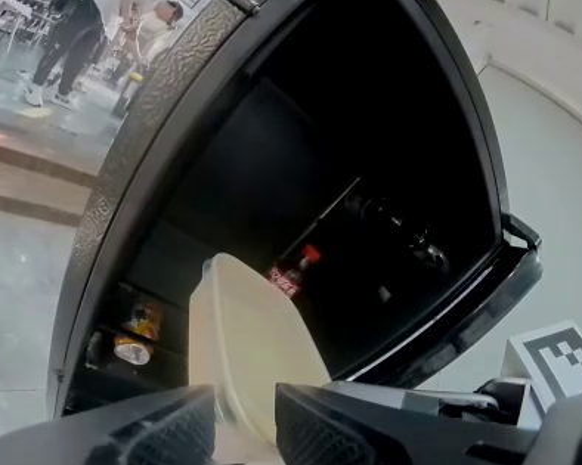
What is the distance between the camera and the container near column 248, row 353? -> 13.6 centimetres
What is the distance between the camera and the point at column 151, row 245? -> 43.5 centimetres
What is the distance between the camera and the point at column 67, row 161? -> 102.0 centimetres
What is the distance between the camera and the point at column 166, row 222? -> 43.1 centimetres
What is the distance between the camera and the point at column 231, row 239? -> 50.0 centimetres
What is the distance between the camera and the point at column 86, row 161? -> 116.9 centimetres
